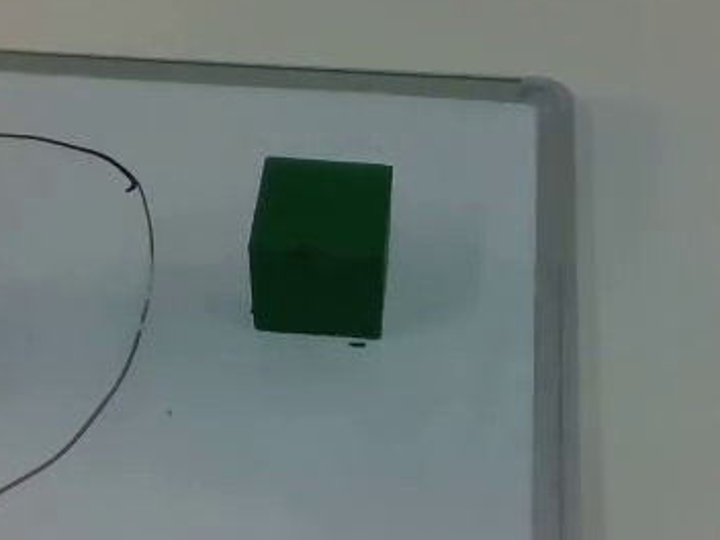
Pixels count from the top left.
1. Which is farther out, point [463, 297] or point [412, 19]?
point [412, 19]
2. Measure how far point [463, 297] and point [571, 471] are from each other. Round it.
9 cm
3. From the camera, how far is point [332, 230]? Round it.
46 cm
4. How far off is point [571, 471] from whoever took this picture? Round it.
44 cm
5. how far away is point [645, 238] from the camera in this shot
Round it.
53 cm
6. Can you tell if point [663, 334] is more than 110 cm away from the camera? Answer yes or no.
no
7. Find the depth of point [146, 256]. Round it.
52 cm
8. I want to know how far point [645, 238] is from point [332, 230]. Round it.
15 cm
